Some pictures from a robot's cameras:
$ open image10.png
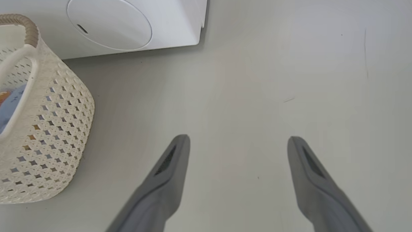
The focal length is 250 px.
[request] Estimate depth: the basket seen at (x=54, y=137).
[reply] about 30.5 centimeters
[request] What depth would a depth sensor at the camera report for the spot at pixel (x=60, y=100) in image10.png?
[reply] about 31.0 centimeters
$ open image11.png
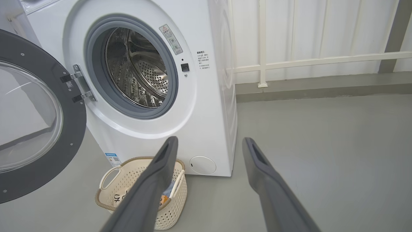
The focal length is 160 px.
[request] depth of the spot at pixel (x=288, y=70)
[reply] about 125.3 centimeters
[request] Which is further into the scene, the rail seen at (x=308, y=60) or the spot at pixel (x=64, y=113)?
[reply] the rail seen at (x=308, y=60)
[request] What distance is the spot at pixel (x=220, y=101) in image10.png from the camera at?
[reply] about 32.9 centimeters
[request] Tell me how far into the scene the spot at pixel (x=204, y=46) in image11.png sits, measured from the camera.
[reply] about 40.9 centimeters
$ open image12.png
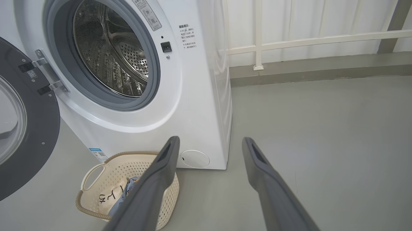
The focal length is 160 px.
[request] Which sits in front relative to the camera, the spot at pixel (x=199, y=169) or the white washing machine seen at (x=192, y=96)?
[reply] the white washing machine seen at (x=192, y=96)
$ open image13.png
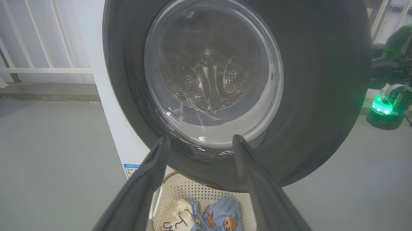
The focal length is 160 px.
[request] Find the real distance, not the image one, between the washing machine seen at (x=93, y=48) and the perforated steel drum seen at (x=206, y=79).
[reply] about 28.4 centimeters
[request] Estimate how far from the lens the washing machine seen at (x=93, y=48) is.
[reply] about 36.1 centimeters
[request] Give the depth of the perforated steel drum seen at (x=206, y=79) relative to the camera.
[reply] about 44.9 centimeters
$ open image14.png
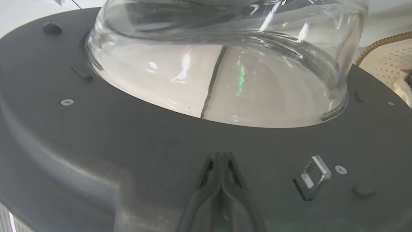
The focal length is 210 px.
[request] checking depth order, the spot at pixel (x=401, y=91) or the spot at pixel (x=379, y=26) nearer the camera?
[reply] the spot at pixel (x=379, y=26)
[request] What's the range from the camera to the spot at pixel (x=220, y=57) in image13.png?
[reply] about 41.6 centimeters
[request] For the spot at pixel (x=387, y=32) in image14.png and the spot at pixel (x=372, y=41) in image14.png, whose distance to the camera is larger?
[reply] the spot at pixel (x=372, y=41) in image14.png
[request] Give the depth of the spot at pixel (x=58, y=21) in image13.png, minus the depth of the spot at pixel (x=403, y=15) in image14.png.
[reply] 70.6 centimeters
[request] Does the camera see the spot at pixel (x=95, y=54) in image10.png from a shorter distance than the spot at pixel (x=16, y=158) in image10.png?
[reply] no
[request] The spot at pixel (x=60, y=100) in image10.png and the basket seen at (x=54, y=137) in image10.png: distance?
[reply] about 4.4 centimeters
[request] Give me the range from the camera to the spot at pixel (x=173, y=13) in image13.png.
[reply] about 34.3 centimeters
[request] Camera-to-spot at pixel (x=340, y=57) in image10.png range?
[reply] about 30.3 centimeters
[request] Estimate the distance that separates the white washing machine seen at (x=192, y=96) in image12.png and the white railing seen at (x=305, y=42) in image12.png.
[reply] about 96.4 centimeters
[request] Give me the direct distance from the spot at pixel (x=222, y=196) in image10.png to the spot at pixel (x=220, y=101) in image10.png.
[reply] about 11.8 centimeters
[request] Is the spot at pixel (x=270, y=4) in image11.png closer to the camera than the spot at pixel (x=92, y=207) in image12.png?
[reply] no
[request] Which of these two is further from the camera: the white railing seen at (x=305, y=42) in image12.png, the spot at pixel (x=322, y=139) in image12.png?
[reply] the white railing seen at (x=305, y=42) in image12.png
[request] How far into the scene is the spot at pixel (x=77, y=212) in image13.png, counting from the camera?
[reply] about 51.1 centimeters
